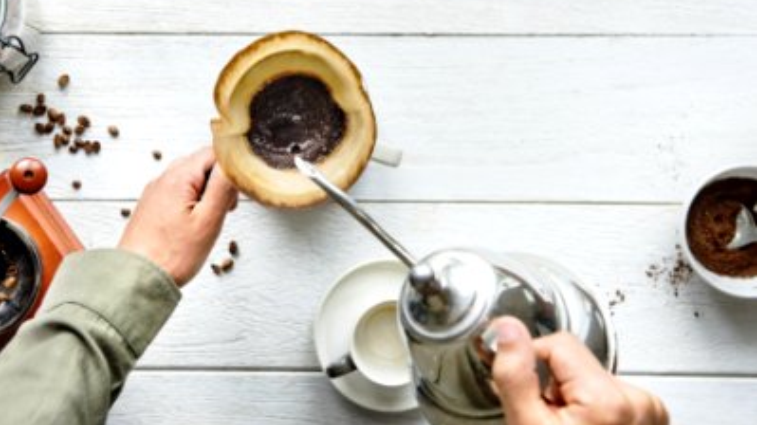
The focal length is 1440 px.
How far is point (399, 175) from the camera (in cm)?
127.6
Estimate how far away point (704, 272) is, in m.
1.230
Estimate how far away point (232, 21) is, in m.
1.279
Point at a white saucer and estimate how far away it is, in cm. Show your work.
Location: (344, 321)
Opposite edges: (355, 266), (365, 406)
Size in the image = sqrt((365 - 355)**2 + (406 - 266)**2) = 140 px
True size ~ 12.3 cm
Depth = focal length * true size / size in the image = 1440 * 12.3 / 140 = 126.5 cm
